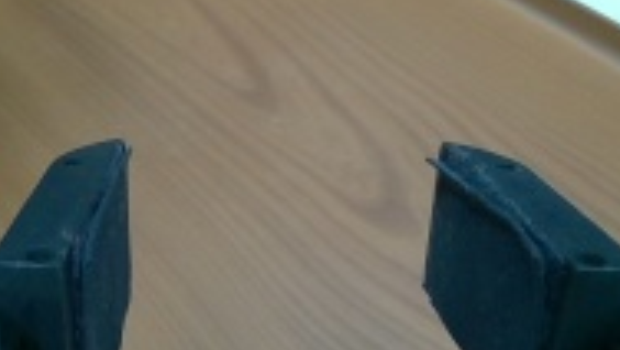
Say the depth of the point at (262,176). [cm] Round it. 26
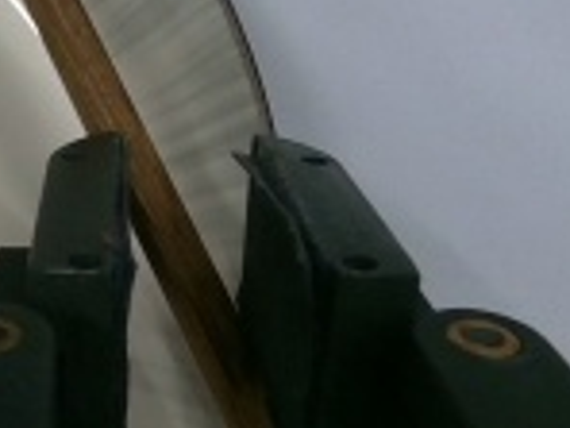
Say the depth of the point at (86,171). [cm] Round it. 9
